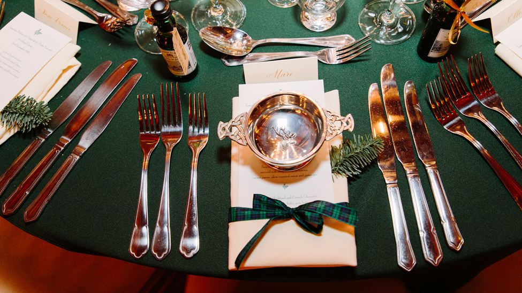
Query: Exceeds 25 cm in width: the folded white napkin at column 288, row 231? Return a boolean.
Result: false
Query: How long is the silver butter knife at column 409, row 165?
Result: around 21.5 cm
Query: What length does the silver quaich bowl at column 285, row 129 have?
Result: around 14.1 cm
